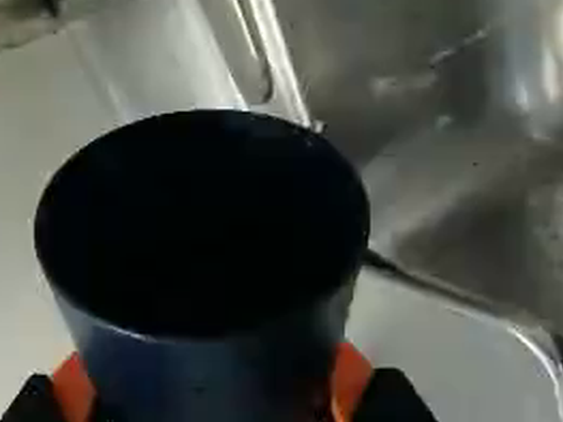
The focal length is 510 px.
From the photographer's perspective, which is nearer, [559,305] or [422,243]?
[559,305]

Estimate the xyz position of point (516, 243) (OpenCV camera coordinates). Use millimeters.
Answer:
(153, 23, 363)

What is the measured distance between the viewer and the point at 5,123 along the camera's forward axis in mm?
418

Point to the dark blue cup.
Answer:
[223, 420]

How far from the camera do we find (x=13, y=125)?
42.2 cm

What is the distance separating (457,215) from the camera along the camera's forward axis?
15.72 inches

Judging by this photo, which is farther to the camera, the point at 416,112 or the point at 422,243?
the point at 416,112

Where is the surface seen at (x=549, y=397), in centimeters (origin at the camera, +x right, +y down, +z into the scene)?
(15.0, 10.6, 30.4)

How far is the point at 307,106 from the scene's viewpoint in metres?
0.393

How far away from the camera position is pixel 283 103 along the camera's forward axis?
40.3cm

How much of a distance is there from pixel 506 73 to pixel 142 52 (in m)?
0.299

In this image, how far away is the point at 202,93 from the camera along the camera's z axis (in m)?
0.477

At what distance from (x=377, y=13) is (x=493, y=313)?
230 millimetres

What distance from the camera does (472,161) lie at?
0.439 meters

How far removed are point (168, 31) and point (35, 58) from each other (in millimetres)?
115

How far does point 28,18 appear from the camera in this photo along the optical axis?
147 millimetres

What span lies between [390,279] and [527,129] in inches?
7.11
